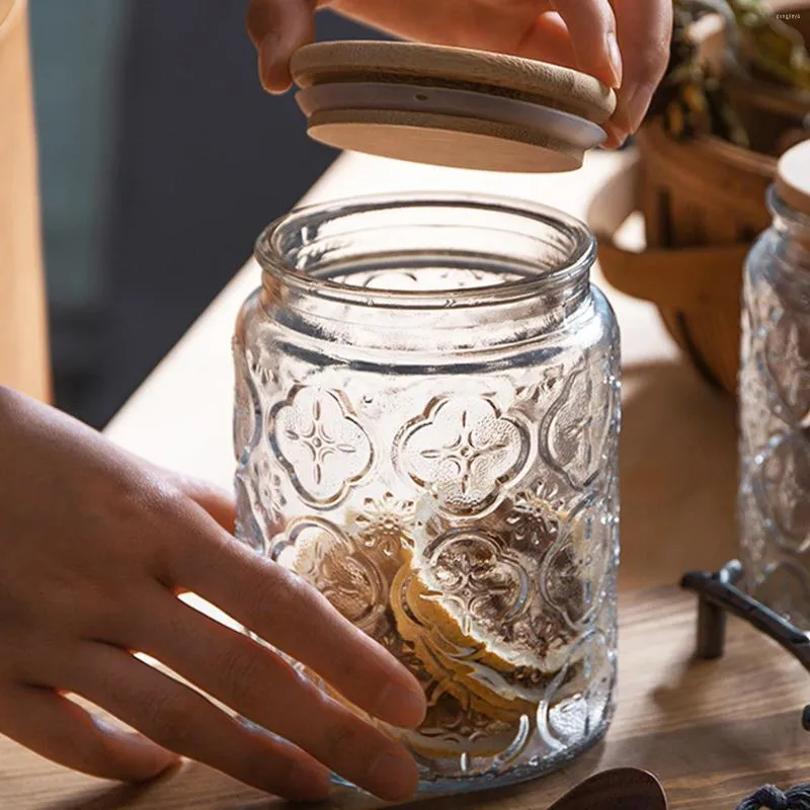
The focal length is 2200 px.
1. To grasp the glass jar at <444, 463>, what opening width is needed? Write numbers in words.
ten centimetres
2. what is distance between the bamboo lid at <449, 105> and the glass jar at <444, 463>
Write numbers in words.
nine centimetres
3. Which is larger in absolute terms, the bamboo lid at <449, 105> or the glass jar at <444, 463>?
the glass jar
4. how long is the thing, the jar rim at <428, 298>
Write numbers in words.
nine centimetres
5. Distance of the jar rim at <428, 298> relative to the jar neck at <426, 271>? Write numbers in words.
nine centimetres
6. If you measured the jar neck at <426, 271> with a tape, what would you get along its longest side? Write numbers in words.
nine centimetres
